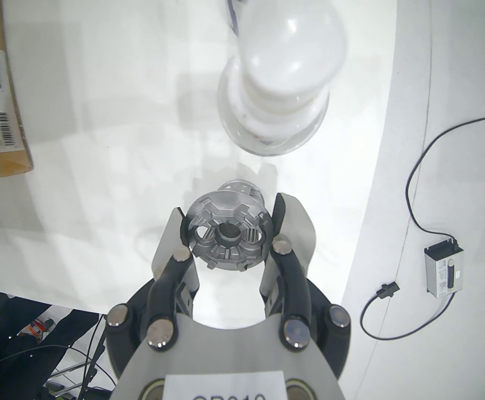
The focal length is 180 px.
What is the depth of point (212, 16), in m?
0.130
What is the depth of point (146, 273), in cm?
23.5
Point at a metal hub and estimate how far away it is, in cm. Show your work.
Pixel: (236, 239)
Opposite edges: (214, 191), (245, 270)
Size in the image = sqrt((245 - 214)^2 + (270 - 191)^2) = 85 px
True size: about 5.5 cm
Depth = focal length * true size / size in the image = 180 * 5.5 / 85 = 11.6 cm
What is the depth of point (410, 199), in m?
0.665
